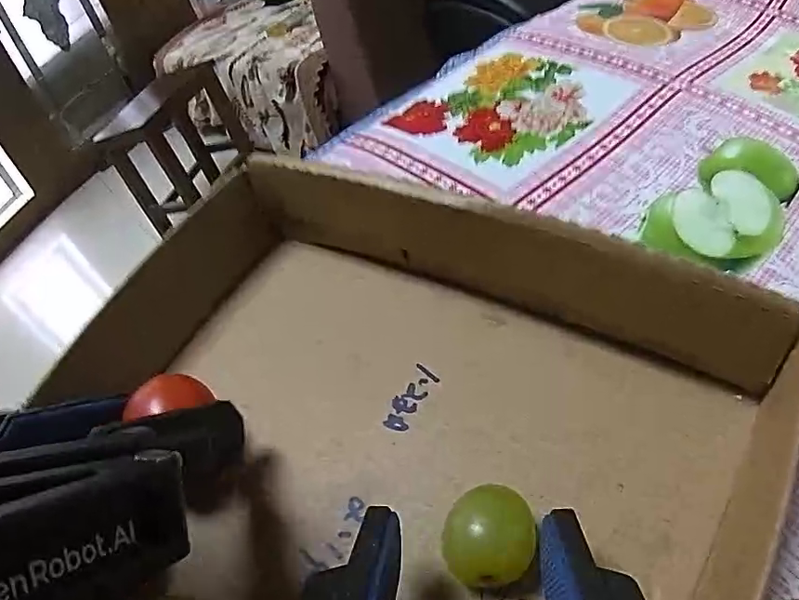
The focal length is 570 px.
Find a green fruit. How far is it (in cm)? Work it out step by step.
Pixel: (491, 524)
Opposite edges: (489, 485), (489, 588)
Apparent size = 588 - 485 = 103 px
True size ≈ 2.4 cm
Depth = focal length × true size / apparent size = 570 × 2.4 / 103 = 13.3 cm
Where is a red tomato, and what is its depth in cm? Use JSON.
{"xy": [166, 393], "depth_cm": 15.0}
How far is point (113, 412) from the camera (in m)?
0.158
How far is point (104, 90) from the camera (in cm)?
220.9
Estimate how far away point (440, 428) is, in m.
0.163
